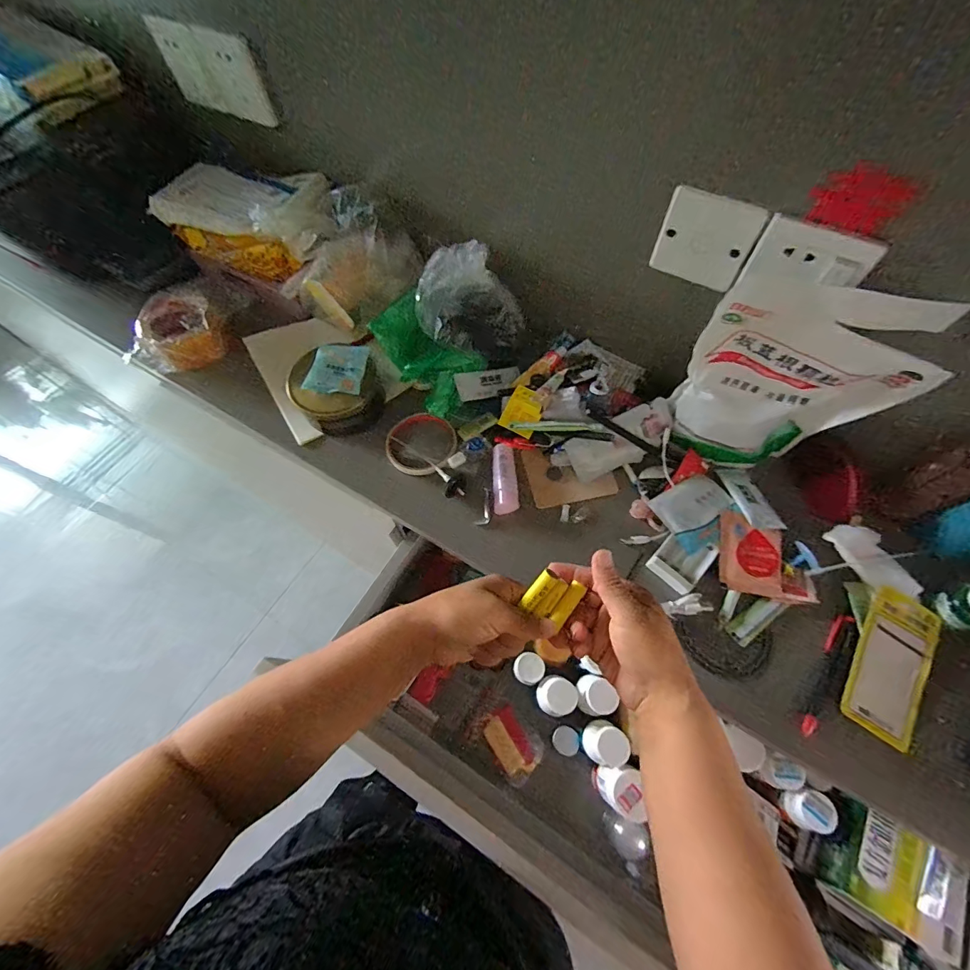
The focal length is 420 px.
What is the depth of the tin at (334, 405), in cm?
52.0
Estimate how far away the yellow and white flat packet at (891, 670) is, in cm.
40.0
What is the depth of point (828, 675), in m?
0.394
